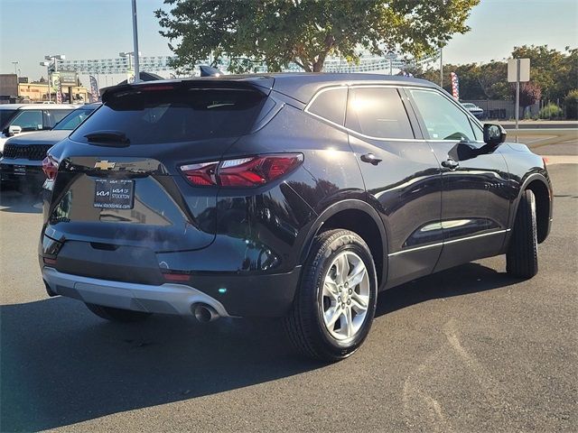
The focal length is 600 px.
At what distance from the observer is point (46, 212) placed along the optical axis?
13.2 feet

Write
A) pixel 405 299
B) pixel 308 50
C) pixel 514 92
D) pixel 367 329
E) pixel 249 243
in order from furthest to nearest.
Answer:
pixel 514 92 → pixel 308 50 → pixel 405 299 → pixel 367 329 → pixel 249 243

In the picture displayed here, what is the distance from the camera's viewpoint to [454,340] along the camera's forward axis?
4.14 m

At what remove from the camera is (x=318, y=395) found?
3.36 meters

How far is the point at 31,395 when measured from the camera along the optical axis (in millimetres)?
3441

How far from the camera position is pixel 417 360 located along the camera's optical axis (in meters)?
3.83

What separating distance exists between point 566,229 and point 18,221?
834 centimetres

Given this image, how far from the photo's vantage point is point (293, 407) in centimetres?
324

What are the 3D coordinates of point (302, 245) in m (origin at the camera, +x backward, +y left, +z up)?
(-3.49, -0.08, -0.17)

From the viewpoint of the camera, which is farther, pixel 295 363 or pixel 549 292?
pixel 549 292

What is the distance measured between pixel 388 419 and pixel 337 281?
38.6 inches

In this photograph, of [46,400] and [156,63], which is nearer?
[46,400]

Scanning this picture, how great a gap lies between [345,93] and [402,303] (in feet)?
6.22

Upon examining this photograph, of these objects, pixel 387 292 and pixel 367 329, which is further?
pixel 387 292

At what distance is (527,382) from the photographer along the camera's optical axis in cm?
348

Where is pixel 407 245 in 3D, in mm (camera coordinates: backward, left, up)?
(-4301, -858, -212)

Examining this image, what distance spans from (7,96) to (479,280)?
8296 cm

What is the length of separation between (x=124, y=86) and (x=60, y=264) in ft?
4.15

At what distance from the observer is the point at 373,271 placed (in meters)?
4.00

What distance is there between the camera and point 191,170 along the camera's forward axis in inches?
132

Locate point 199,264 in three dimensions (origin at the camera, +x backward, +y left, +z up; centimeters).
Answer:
(-329, 50, -27)

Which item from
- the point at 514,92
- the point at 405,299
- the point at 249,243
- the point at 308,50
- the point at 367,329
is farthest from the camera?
the point at 514,92

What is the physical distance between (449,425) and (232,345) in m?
1.68
